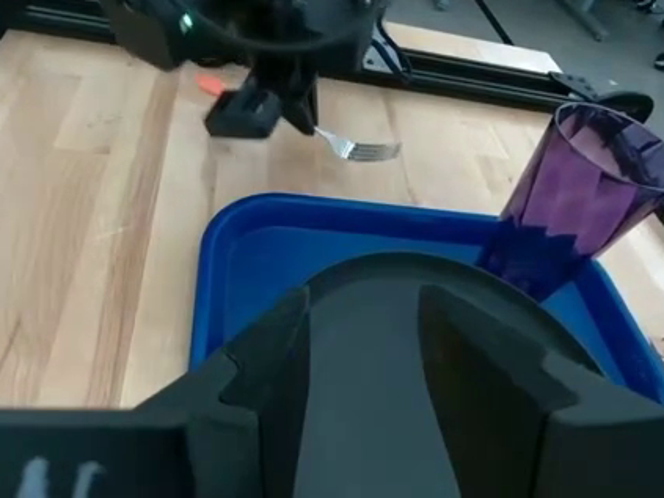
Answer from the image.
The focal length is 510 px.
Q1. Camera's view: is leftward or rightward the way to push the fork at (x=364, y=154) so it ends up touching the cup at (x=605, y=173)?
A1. rightward

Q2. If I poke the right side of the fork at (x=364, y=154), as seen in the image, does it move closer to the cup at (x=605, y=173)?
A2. no

